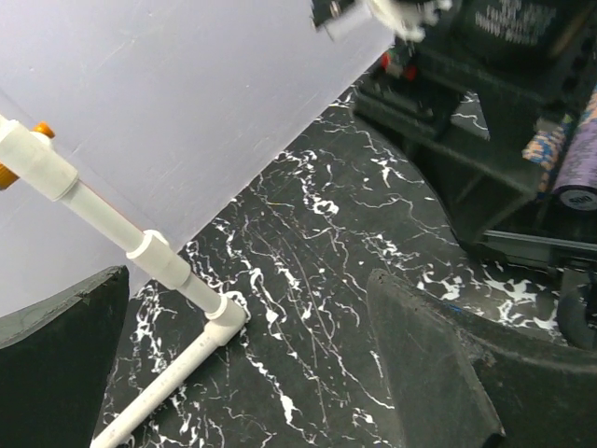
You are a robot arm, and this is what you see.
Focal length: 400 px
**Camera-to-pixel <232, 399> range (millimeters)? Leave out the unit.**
433

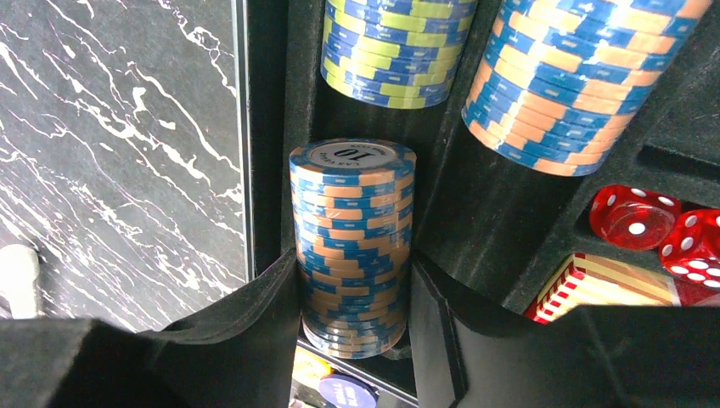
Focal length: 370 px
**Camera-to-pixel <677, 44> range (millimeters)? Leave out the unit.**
73

